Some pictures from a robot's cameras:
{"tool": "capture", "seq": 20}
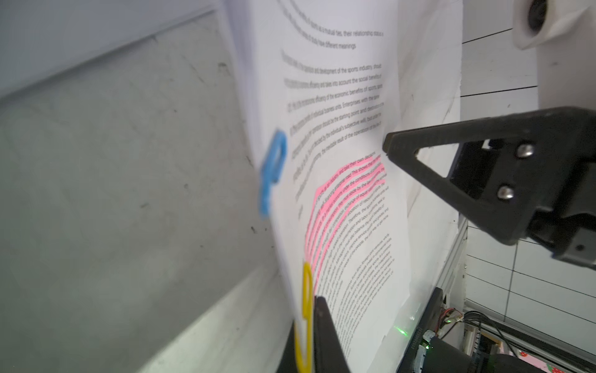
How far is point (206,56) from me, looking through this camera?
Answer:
79 millimeters
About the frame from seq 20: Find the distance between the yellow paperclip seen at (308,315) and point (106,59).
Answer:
103 millimeters
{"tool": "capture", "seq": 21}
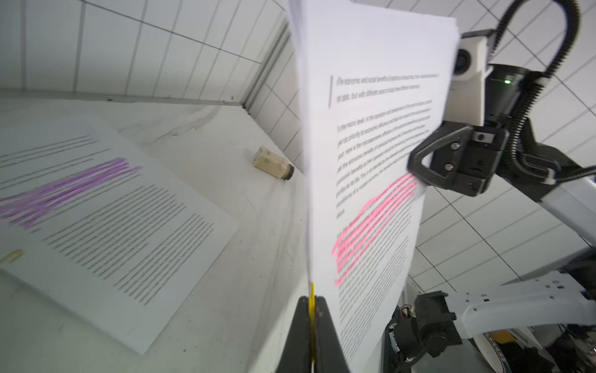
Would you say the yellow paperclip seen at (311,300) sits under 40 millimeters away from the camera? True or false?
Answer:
false
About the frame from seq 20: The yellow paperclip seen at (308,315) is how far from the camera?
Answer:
80 millimeters
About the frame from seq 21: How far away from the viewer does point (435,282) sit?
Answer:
697 millimeters
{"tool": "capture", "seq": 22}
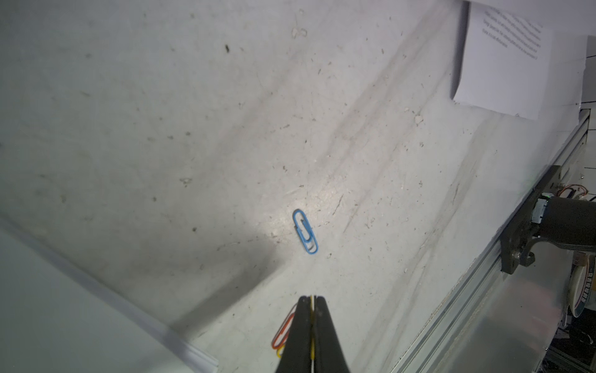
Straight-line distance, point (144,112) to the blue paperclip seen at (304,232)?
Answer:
88 millimeters
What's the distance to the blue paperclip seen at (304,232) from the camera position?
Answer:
120 millimeters
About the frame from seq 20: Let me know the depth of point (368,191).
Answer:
172 millimeters
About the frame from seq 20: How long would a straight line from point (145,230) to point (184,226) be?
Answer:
12 millimeters
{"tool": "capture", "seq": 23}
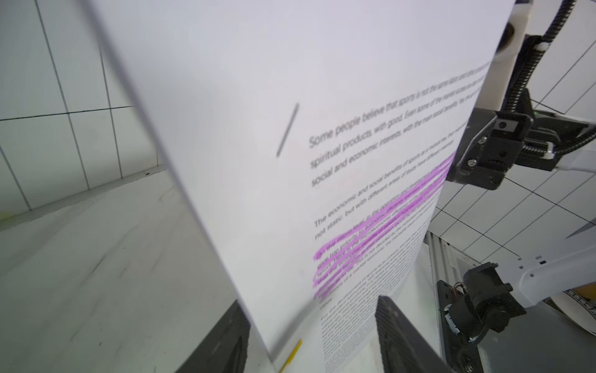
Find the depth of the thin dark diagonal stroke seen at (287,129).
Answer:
50 millimeters
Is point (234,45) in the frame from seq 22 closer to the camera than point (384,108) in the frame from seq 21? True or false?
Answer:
true
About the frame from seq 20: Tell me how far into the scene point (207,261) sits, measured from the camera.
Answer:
90 millimeters
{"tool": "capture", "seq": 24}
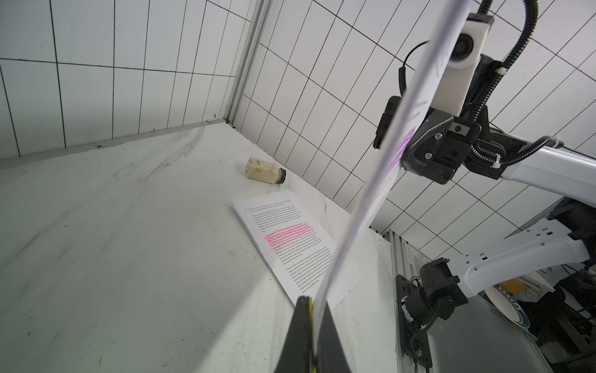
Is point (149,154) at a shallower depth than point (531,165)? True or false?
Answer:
false
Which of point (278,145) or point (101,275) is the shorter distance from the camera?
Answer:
point (101,275)
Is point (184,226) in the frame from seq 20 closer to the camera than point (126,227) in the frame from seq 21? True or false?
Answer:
true
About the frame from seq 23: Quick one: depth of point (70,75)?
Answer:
314 millimeters
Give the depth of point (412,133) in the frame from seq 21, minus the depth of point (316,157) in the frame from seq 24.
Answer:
-567 millimeters
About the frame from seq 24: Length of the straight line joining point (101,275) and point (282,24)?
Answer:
696 millimeters
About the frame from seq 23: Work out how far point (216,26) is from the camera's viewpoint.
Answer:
36 millimeters
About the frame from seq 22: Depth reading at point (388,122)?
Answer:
139 millimeters
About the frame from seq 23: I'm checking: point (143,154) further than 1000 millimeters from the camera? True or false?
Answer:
false
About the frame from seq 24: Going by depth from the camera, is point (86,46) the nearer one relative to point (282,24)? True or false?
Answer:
true
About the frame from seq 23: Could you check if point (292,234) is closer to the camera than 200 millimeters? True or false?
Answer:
true
